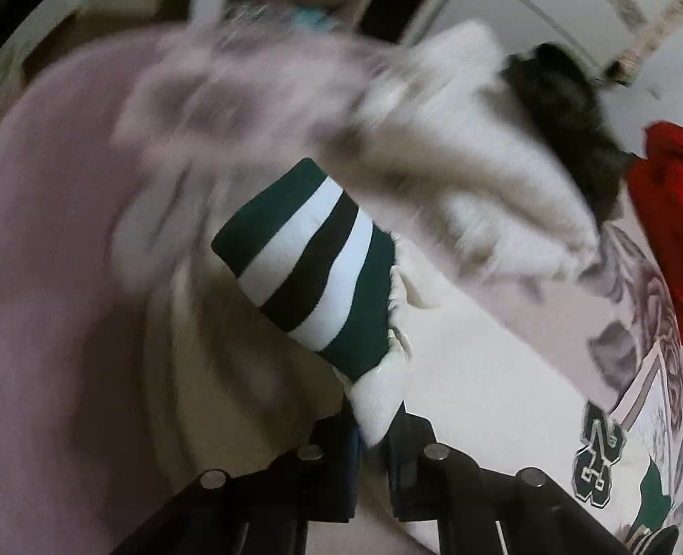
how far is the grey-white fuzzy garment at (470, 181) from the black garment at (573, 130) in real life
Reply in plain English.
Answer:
11.7 centimeters
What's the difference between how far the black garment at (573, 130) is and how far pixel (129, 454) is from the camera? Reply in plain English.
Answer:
Around 7.6 centimeters deeper.
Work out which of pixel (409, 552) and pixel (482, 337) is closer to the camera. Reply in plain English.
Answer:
That would be pixel (409, 552).
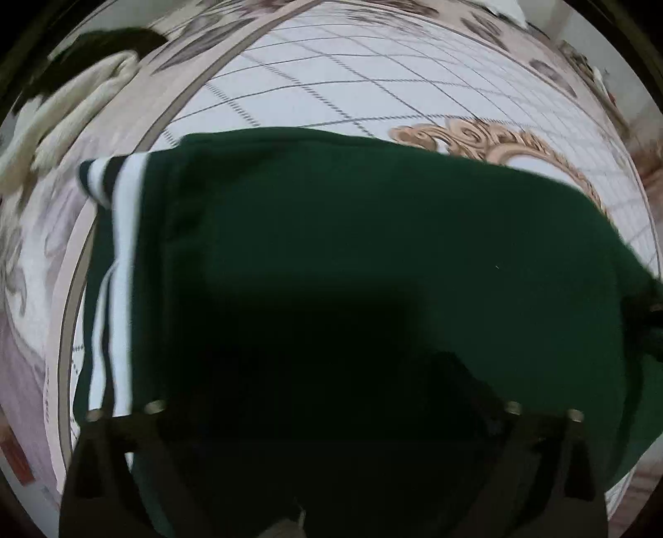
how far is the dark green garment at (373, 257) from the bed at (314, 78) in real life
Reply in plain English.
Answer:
17.7 centimeters
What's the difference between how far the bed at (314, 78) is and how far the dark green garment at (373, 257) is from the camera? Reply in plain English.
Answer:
Around 5.7 centimeters deeper.
